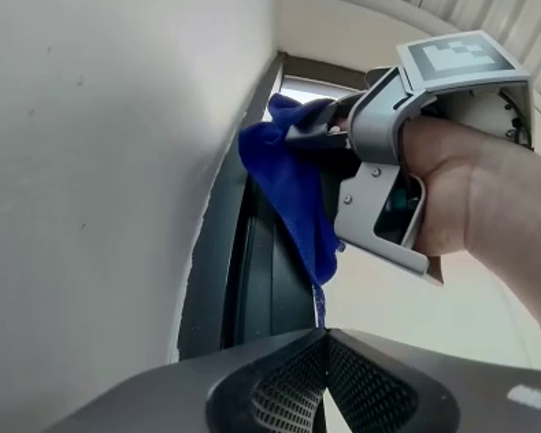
Has the surface at (411, 244) got more than 6 in of space between it and the camera?
Answer:
No.
Please tell me the depth of the surface at (380, 132) as seen from the camera. In inches, please.
Answer:
4.0 in.
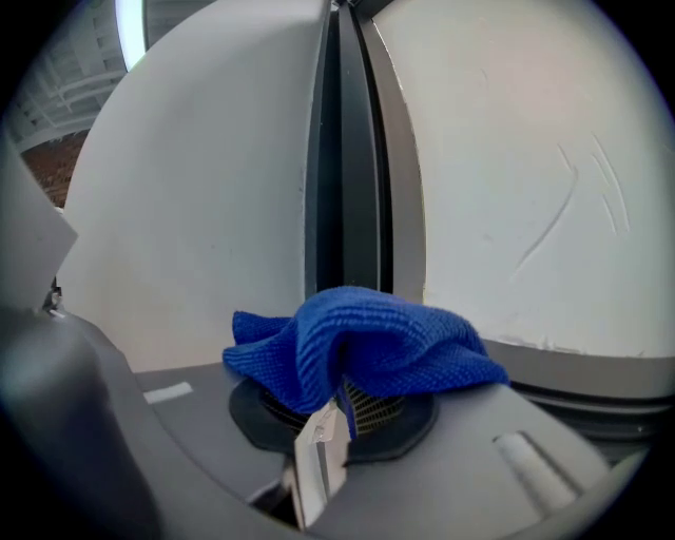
Has the surface at (438, 290) got more than 4 in of space between it and the camera?
Answer:
Yes.
Please tell me the depth of the surface at (228, 281) as seen from the camera. In inches, please.
Answer:
5.6 in.
